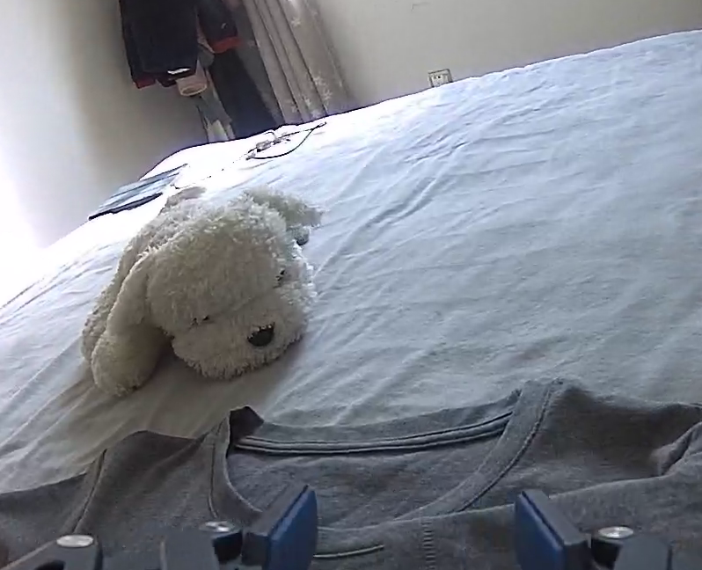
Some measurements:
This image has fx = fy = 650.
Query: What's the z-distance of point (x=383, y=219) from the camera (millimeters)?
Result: Roughly 687 millimeters
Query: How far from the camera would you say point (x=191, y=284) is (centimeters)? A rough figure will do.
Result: Roughly 47 centimeters
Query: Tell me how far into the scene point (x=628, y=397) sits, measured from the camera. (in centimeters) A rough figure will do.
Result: Roughly 30 centimeters
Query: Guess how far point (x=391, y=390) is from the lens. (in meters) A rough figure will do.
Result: Roughly 0.39 meters
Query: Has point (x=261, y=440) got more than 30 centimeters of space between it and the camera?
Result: Yes
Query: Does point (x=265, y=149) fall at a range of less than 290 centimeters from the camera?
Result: Yes
